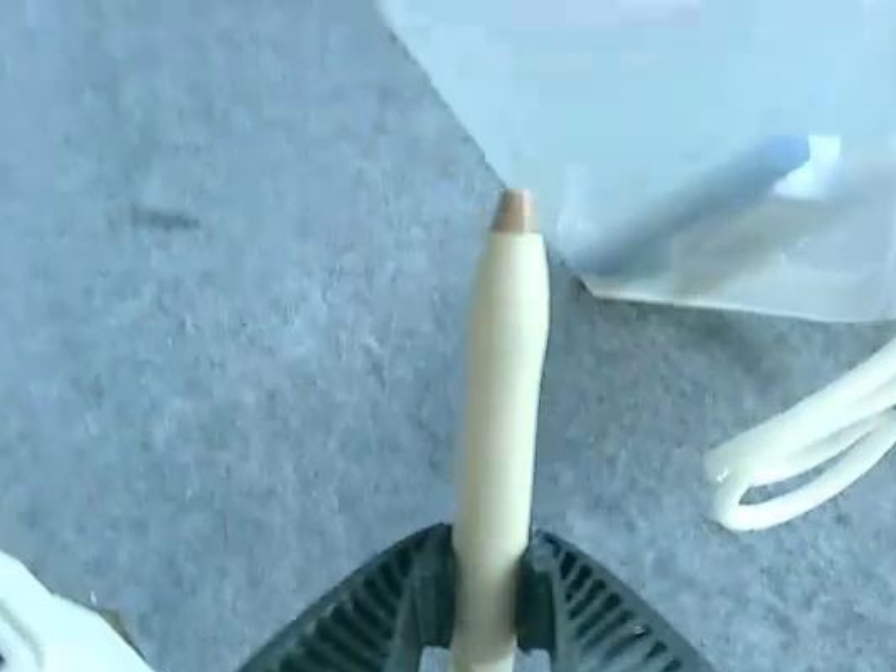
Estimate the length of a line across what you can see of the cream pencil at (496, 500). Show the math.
Physical size ≈ 1.1 cm
Opposite edges: (460, 497), (531, 504)
Size in pixels = √((531 - 460)² + (504 - 497)²) = 71 px
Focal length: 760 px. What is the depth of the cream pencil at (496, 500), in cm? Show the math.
Depth = focal length · physical size / size in pixels = 760 · 1.1 / 71 = 11.8 cm
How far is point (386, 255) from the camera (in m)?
0.324
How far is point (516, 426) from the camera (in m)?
0.114
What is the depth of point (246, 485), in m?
0.276
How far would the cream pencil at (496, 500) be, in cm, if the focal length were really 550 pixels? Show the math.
Depth = focal length · physical size / size in pixels = 550 · 1.1 / 71 = 8.5 cm
